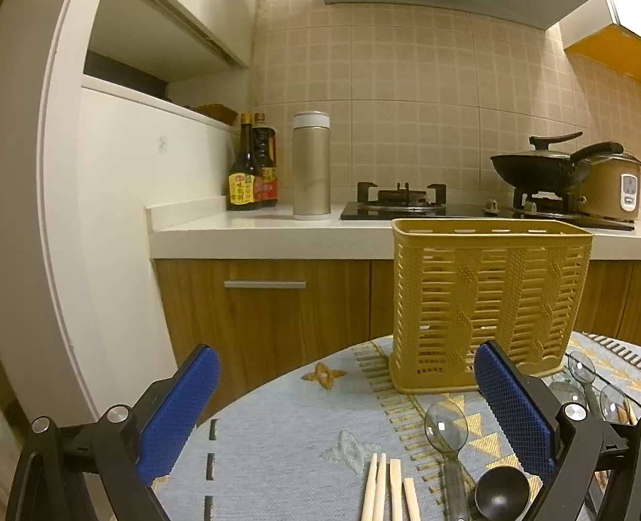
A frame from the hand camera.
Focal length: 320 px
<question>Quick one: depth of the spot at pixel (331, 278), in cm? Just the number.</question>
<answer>51.2</answer>
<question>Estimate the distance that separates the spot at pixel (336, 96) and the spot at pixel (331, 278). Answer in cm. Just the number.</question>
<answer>74.2</answer>
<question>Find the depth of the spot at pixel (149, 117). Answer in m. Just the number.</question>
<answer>0.489</answer>
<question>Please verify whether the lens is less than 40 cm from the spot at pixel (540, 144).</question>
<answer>No</answer>
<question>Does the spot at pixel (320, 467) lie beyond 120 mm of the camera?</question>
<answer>Yes</answer>
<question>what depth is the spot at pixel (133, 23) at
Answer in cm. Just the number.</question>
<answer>50.6</answer>
